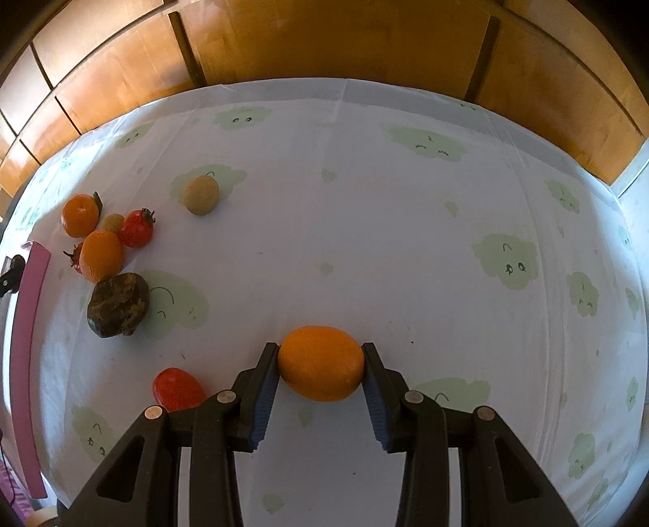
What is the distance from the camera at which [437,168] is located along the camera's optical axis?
169mm

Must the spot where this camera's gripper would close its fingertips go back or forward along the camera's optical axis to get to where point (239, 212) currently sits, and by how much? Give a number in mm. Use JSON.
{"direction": "forward", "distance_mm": 27}

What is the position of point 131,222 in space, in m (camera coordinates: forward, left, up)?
(0.135, 0.132, 0.043)

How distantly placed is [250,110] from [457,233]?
0.736ft

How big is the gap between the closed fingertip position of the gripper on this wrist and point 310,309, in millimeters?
24

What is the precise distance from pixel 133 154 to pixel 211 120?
0.101m

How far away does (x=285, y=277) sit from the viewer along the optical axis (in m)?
0.139

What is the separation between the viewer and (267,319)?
0.131 m

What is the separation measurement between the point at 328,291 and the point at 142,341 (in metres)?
0.122

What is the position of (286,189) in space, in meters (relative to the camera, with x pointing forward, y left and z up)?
(0.162, 0.022, 0.064)

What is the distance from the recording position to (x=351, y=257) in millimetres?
143

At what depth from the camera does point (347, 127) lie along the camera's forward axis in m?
0.186

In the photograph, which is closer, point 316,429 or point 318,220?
point 316,429

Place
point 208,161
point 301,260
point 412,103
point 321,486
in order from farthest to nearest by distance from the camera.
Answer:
point 412,103 > point 208,161 > point 301,260 > point 321,486

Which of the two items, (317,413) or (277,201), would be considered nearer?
(317,413)

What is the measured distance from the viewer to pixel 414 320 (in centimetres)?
12.9

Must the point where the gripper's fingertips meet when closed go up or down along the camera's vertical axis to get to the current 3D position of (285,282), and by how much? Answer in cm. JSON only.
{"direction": "up", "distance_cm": 3.7}

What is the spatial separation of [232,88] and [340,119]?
164 millimetres

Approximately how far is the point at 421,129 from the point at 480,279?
0.495 ft

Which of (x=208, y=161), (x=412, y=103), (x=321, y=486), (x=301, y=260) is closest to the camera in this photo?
(x=321, y=486)

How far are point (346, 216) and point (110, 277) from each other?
0.537 ft

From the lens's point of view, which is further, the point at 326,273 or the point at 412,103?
the point at 412,103

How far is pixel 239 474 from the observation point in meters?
0.099

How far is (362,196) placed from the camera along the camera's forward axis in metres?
0.158

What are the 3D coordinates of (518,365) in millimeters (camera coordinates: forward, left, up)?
(115, -127, -52)

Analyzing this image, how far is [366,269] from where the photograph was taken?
140 mm

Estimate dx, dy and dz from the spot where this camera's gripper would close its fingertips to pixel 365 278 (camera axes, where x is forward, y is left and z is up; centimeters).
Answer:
(0.9, -2.5, 3.9)
